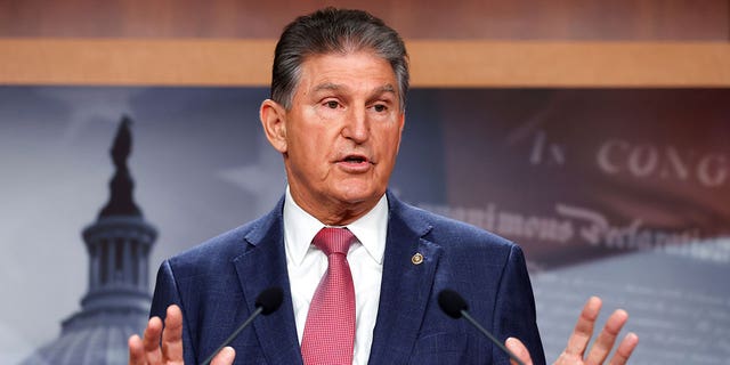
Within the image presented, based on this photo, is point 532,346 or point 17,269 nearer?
point 532,346

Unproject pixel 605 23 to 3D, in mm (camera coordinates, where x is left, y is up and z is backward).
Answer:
(-856, 567, -8602)

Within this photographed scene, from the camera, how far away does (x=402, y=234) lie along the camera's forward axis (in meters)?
4.58

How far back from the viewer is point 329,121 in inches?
178

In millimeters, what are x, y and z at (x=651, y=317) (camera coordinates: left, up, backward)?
(-932, -439, -7840)

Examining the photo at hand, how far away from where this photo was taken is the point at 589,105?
8.04 meters

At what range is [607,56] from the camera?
8094 millimetres

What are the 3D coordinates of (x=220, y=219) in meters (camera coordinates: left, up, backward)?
(0.47, -0.12, -7.93)

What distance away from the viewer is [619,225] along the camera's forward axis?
788cm

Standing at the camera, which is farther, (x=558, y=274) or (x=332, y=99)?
(x=558, y=274)

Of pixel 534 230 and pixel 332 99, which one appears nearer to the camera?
pixel 332 99

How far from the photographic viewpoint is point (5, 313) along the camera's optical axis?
7746 mm

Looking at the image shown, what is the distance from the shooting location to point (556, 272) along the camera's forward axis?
7.85 m

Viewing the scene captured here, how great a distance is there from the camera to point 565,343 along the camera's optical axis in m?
7.83

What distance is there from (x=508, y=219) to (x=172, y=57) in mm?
1252

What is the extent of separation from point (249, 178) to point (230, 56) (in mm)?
436

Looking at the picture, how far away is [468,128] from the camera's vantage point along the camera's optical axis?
26.3 feet

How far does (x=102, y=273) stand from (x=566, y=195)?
5.04 feet

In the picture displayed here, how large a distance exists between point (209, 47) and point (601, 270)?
1.51 meters

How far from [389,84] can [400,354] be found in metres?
0.61

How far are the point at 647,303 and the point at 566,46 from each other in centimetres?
92
